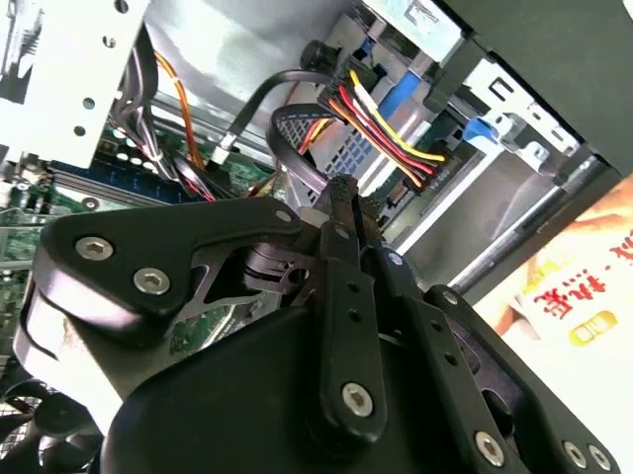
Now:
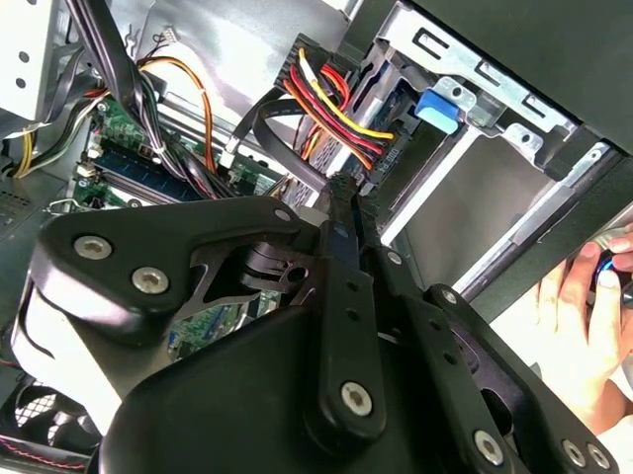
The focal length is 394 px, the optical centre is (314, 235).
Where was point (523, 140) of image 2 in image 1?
[535, 153]
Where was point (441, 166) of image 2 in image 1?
[469, 176]
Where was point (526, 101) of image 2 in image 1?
[554, 129]
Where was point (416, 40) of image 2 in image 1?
[491, 86]
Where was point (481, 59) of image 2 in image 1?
[533, 100]
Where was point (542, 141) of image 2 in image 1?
[548, 154]
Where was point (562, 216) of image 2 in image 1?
[557, 212]
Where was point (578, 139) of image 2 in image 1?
[579, 155]
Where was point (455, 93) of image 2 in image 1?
[497, 121]
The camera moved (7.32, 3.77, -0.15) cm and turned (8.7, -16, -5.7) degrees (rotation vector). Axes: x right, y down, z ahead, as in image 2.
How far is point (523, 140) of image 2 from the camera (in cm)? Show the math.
Same point in image 1: (535, 153)
Lens distortion: small
Corrected for the turn = (535, 153) rotated by (-8.7, 16, 5.7) degrees = (712, 236)
Disparity in x = 712 - 523 = 189 px
Pixels from centre = 712 - 314 = 398 px
Depth = (focal length · move right - pixels from centre · move ahead) / disparity = (394 · 7.32 - 398 · (-0.15)) / 189 = (2884.08 - (-59.7)) / 189 = 2943.78 / 189 = 15.6 cm
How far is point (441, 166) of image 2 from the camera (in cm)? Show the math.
Same point in image 1: (469, 176)
Lens distortion: small
Corrected for the turn = (469, 176) rotated by (-8.7, 16, 5.7) degrees = (617, 256)
Disparity in x = 617 - 441 = 176 px
Pixels from centre = 617 - 314 = 303 px
Depth = (focal length · move right - pixels from centre · move ahead) / disparity = (394 · 7.32 - 303 · (-0.15)) / 176 = (2884.08 - (-45.45)) / 176 = 2929.53 / 176 = 16.6 cm
